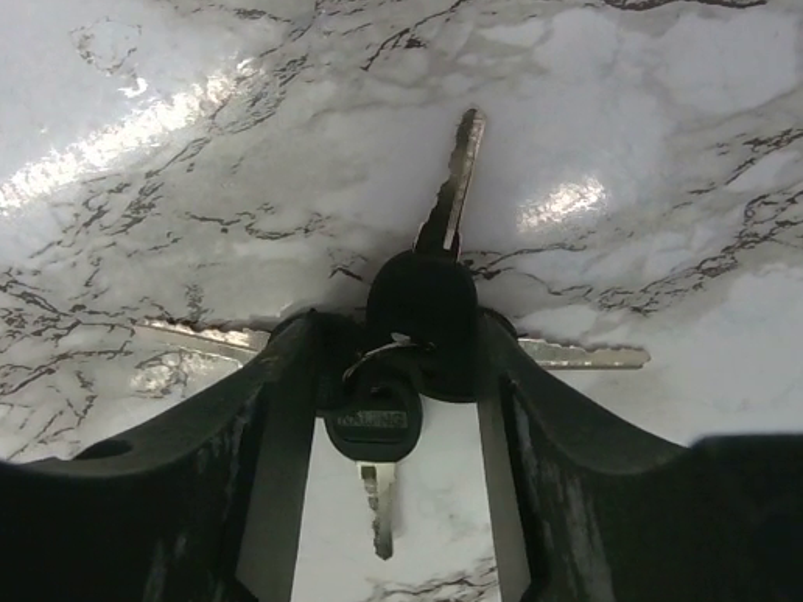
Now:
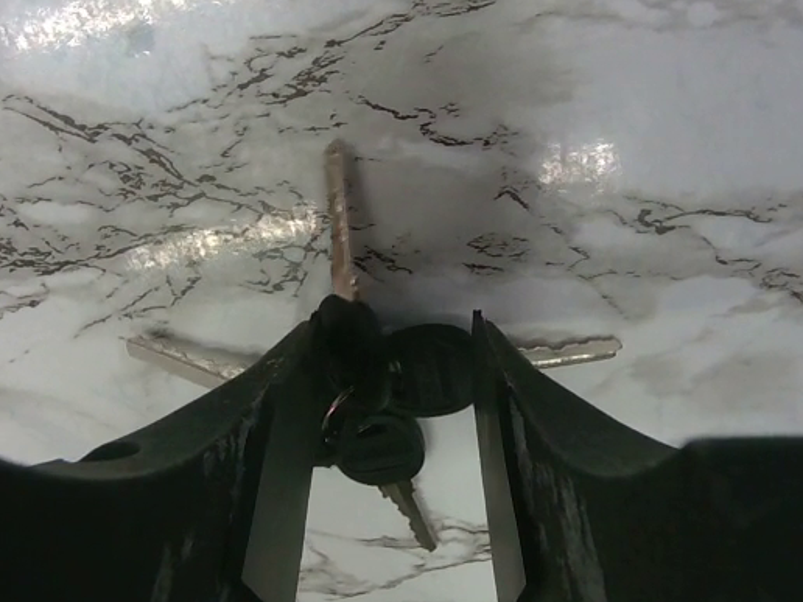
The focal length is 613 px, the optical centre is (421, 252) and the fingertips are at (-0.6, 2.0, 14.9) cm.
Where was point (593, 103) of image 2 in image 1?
[389, 178]
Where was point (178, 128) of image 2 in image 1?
[42, 269]
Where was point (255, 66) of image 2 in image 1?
[93, 205]
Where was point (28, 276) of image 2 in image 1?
out of view
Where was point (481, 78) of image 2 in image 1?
[284, 177]
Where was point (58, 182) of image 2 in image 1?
out of view
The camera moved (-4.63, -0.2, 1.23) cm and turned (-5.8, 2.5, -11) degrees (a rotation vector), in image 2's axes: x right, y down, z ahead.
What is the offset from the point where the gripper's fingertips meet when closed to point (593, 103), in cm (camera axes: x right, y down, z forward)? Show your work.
Same point in image 1: (389, 178)
Lens distortion: small
With the camera's turn undone = (389, 178) rotated by (5.8, -2.5, 11) degrees = (382, 107)
Parallax in x = 382 − 593 = -211 px
Pixels from centre = 382 − 421 = -39 px
Depth = (focal length × move right − pixels from centre × move ahead) ÷ parallax = (613 × (-4.63) − (-39) × 1.23) ÷ (-211) = (-2838.19 − (-47.97)) ÷ (-211) = -2790.22 ÷ (-211) = 13.2 cm
Right of the camera = (x − centre x) × depth ÷ focal length = (593 − 421) × 13.2 ÷ 613 = 3.7 cm
Down from the camera = (y − centre y) × depth ÷ focal length = (103 − 252) × 13.2 ÷ 613 = -3.2 cm
Offset = (right, down, depth) − fingertips = (3.7, -3.2, 13.2) − (-0.6, 2.0, 14.9) = (4.3, -5.2, -1.7) cm
Is that point where the fingertips would close? no
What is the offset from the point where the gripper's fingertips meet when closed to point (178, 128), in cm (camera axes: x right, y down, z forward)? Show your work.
Same point in image 1: (42, 269)
Lens distortion: small
With the camera's turn undone = (42, 269) rotated by (5.8, -2.5, 11) degrees = (11, 129)
Parallax in x = 11 − 178 = -167 px
Pixels from centre = 11 − 421 = -410 px
Depth = (focal length × move right − pixels from centre × move ahead) ÷ parallax = (613 × (-4.63) − (-410) × 1.23) ÷ (-167) = (-2838.19 − (-504.3)) ÷ (-167) = -2333.89 ÷ (-167) = 14.0 cm
Right of the camera = (x − centre x) × depth ÷ focal length = (178 − 421) × 14.0 ÷ 613 = -5.5 cm
Down from the camera = (y − centre y) × depth ÷ focal length = (128 − 252) × 14.0 ÷ 613 = -2.8 cm
Offset = (right, down, depth) − fingertips = (-5.5, -2.8, 14.0) − (-0.6, 2.0, 14.9) = (-4.9, -4.8, -0.9) cm
Is that point where the fingertips would close? no
